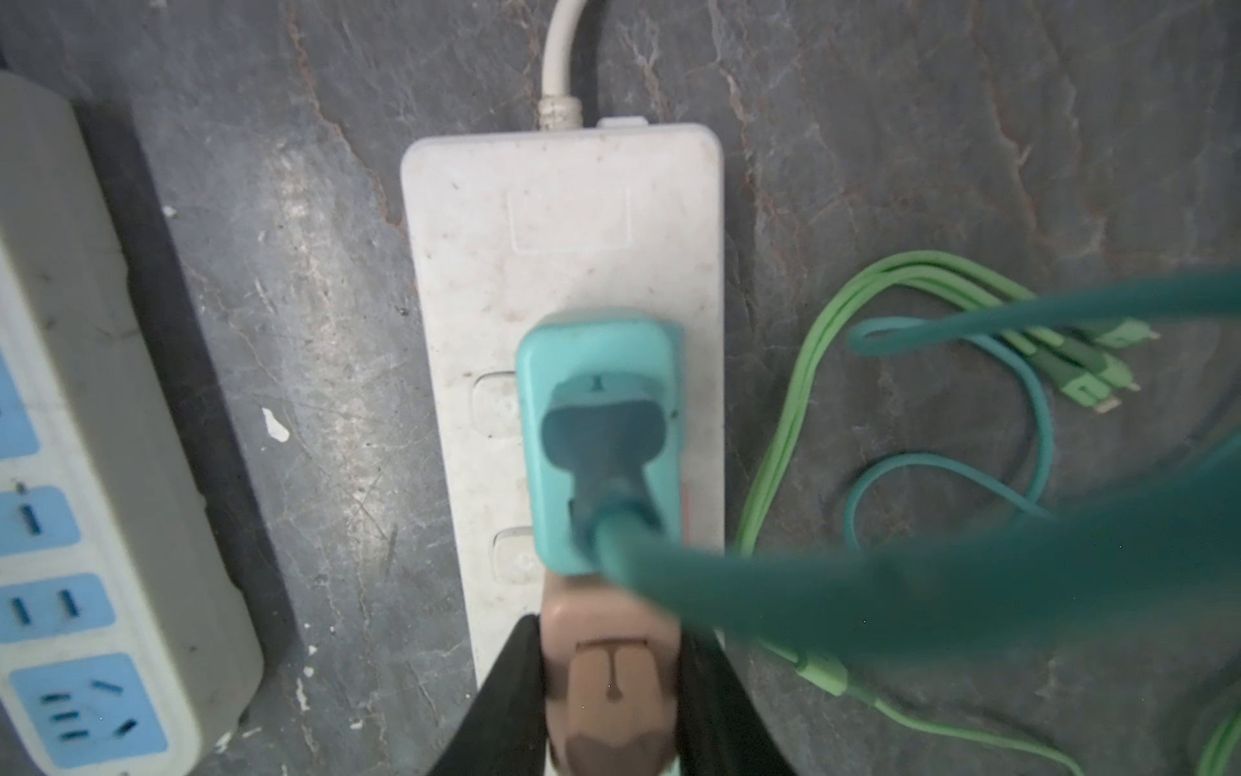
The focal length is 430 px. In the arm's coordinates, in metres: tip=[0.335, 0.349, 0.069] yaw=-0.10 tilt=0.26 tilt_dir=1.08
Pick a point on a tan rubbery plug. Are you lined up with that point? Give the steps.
Tan rubbery plug: at (608, 699)
Going straight down, the gripper lands at: (601, 632)
Error right in the image ≈ -0.001 m
Error up in the image ≈ 0.007 m (measured in the arm's xy plane; from this camera angle, the point appears below the landing spot)
Image right, in the arm's axes = (cos(yaw), sin(yaw)) = (cos(-0.10), sin(-0.10)) = (0.995, -0.100)
Image up, in the arm's axes = (-sin(yaw), cos(yaw)) = (0.100, 0.995)
Move = error right × image right + error up × image up = -0.001 × (0.995, -0.100) + 0.007 × (0.100, 0.995) = (0.000, 0.007) m
New position = tip + move = (0.335, 0.349) + (0.000, 0.007) = (0.335, 0.356) m
Distance to move = √(0.000² + 0.007²) = 0.007 m
Lined up (within 0.02 m)? 0.007 < 0.02, so yes
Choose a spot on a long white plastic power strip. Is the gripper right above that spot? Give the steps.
Long white plastic power strip: at (564, 222)
Going straight down, the gripper lands at: (601, 632)
Error right in the image ≈ -0.005 m
Error up in the image ≈ 0.083 m
Image right, in the arm's axes = (cos(yaw), sin(yaw)) = (cos(-0.10), sin(-0.10)) = (0.995, -0.100)
Image up, in the arm's axes = (-sin(yaw), cos(yaw)) = (0.100, 0.995)
Move = error right × image right + error up × image up = -0.005 × (0.995, -0.100) + 0.083 × (0.100, 0.995) = (0.003, 0.083) m
New position = tip + move = (0.335, 0.349) + (0.003, 0.083) = (0.338, 0.432) m
Distance to move = √(0.003² + 0.083²) = 0.083 m
Lined up (within 0.02 m)? 0.083 ≥ 0.02, so no
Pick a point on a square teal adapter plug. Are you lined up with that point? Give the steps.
Square teal adapter plug: at (598, 376)
Going straight down, the gripper lands at: (601, 632)
Error right in the image ≈ -0.002 m
Error up in the image ≈ 0.056 m
Image right, in the arm's axes = (cos(yaw), sin(yaw)) = (cos(-0.10), sin(-0.10)) = (0.995, -0.100)
Image up, in the arm's axes = (-sin(yaw), cos(yaw)) = (0.100, 0.995)
Move = error right × image right + error up × image up = -0.002 × (0.995, -0.100) + 0.056 × (0.100, 0.995) = (0.004, 0.056) m
New position = tip + move = (0.335, 0.349) + (0.004, 0.056) = (0.339, 0.405) m
Distance to move = √(0.004² + 0.056²) = 0.056 m
Lined up (within 0.02 m)? 0.056 ≥ 0.02, so no
